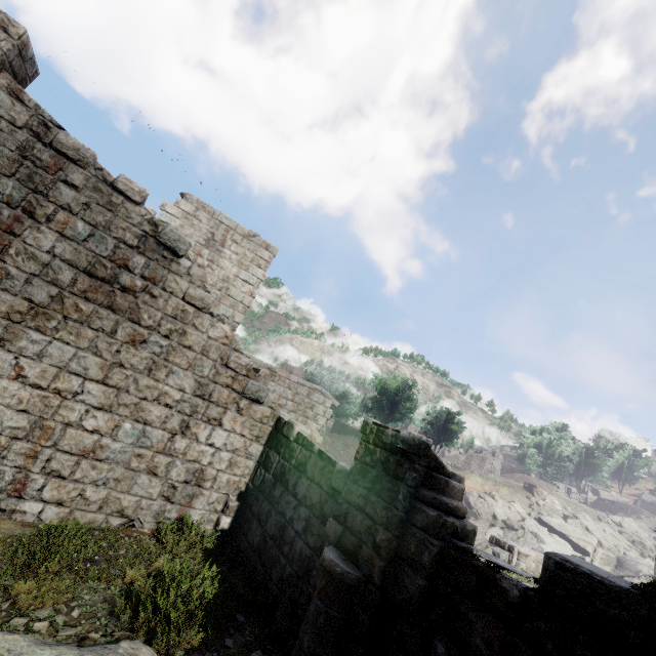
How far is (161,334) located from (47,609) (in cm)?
482

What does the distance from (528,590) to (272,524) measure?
17.0 feet

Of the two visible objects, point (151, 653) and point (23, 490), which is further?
point (23, 490)

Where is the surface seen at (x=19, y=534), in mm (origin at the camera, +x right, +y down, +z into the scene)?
(-5312, 3562, 5656)

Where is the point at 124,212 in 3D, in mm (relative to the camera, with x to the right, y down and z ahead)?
(-4500, -2550, 7254)

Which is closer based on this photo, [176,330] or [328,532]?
[328,532]

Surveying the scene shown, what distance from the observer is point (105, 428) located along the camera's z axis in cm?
692

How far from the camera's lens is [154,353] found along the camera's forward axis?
7.49m

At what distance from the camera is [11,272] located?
619 cm

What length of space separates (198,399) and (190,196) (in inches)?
341

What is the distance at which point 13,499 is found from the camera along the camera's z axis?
6.13m

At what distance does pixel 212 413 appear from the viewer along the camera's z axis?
8203mm

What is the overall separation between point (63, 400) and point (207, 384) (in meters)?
2.80

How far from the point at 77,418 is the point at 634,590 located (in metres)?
8.68

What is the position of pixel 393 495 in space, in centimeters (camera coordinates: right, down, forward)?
(95, 245, 480)

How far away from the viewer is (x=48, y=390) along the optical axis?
6.42m

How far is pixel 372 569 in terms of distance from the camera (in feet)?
14.7

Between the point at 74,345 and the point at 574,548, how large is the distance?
5622cm

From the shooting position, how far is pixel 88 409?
267 inches

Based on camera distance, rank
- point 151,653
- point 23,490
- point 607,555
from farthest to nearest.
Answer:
1. point 607,555
2. point 23,490
3. point 151,653

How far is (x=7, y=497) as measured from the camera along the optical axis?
609cm

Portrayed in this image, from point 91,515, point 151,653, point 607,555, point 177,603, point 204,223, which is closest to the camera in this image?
point 151,653

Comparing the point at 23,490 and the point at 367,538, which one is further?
the point at 23,490
